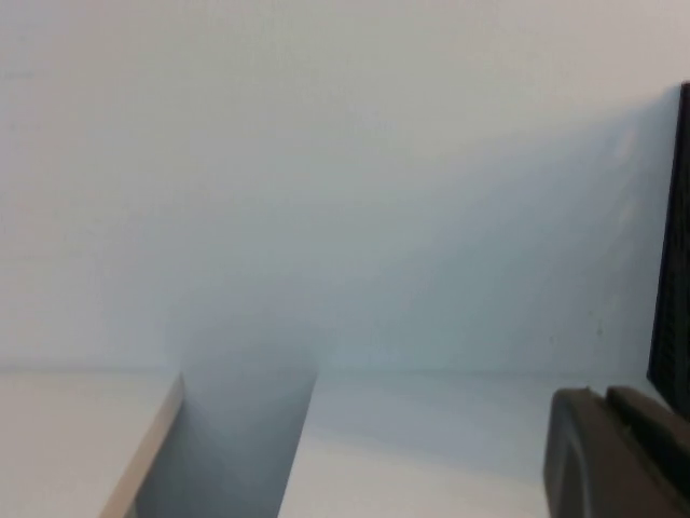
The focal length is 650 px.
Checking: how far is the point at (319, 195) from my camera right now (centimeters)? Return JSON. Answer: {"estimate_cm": 59.9}
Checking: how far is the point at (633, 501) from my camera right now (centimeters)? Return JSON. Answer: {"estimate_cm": 7.4}
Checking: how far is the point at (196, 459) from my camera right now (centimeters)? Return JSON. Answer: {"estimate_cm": 71.7}
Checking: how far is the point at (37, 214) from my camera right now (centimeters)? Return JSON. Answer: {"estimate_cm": 60.8}
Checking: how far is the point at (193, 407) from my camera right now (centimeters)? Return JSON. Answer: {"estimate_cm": 69.5}
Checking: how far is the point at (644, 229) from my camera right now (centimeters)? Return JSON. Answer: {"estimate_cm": 59.9}
